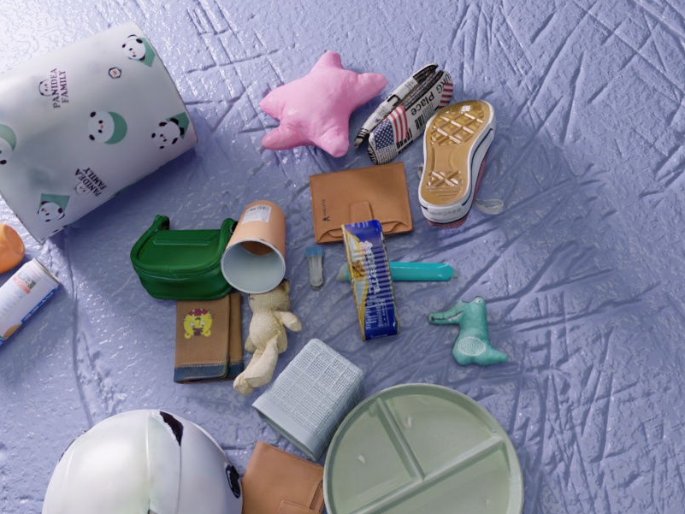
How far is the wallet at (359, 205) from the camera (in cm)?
104.9
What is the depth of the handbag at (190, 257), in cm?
102.4
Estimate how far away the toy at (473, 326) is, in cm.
97.2
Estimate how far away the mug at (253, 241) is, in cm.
99.8
